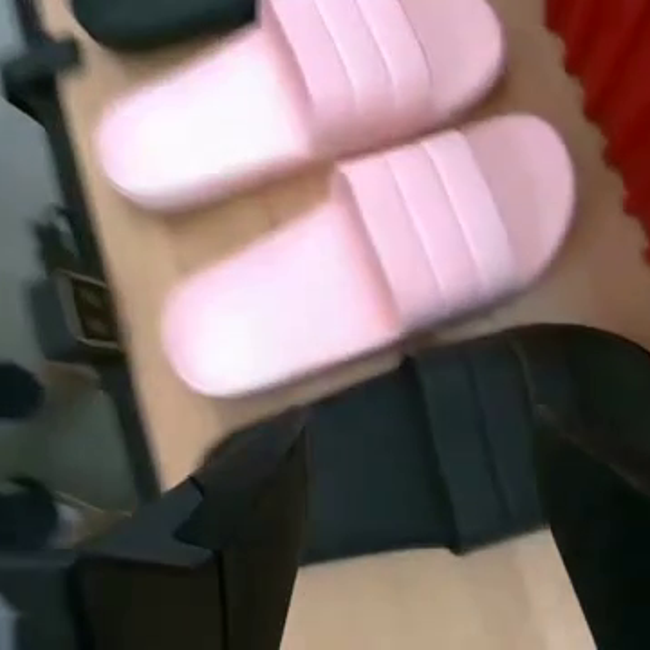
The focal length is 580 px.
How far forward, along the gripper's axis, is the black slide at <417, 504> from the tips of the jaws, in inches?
6.2 inches more.
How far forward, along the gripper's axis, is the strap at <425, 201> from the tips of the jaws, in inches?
7.4 inches more.
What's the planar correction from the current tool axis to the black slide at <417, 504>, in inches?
You'd move 0.6 inches right and 5.5 inches down.
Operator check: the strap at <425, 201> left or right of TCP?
Right.
